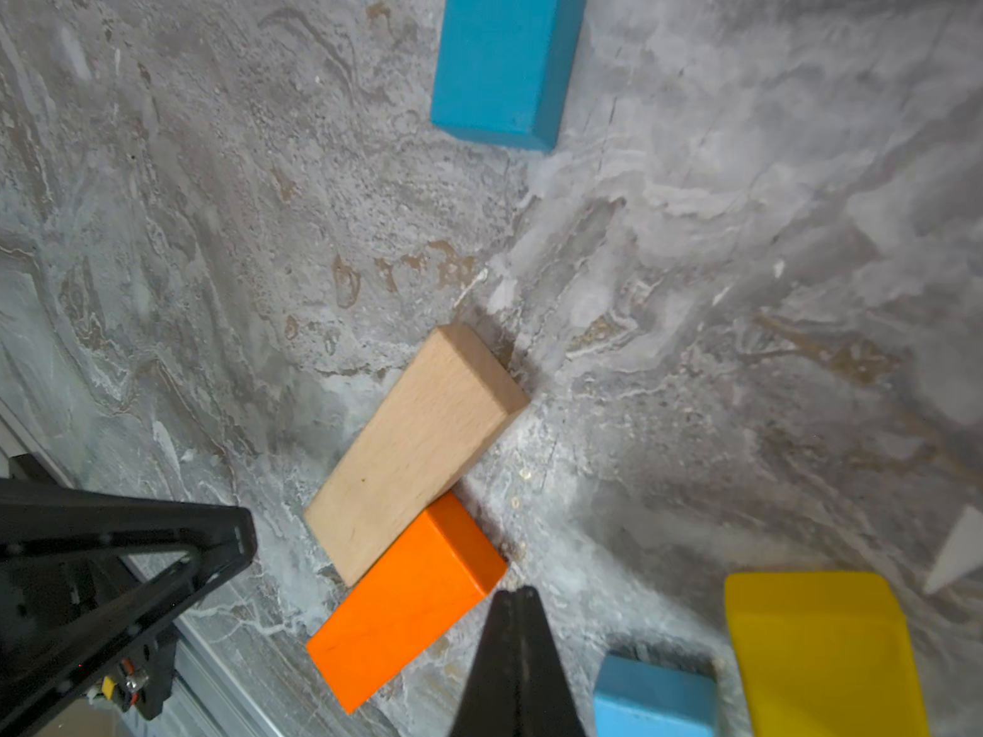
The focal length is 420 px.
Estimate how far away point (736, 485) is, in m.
0.098
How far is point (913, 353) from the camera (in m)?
0.081
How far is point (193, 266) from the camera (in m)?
0.181
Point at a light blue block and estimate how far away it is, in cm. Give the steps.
Position in the image: (653, 704)
Edge pixels: (594, 705), (716, 705)
Apparent span = 716 - 594 = 122 px
Real span: about 2.8 cm
Distance from the camera = focal length * real span / apparent span = 420 * 2.8 / 122 = 9.6 cm
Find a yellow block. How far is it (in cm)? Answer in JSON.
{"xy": [817, 628], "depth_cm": 8.1}
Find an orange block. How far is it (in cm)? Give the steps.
Position in the image: (439, 568)
Edge pixels: (370, 569), (434, 641)
Apparent span = sqrt((434 - 370)^2 + (641 - 569)^2) = 96 px
Real span: about 2.8 cm
Distance from the camera = focal length * real span / apparent span = 420 * 2.8 / 96 = 12.2 cm
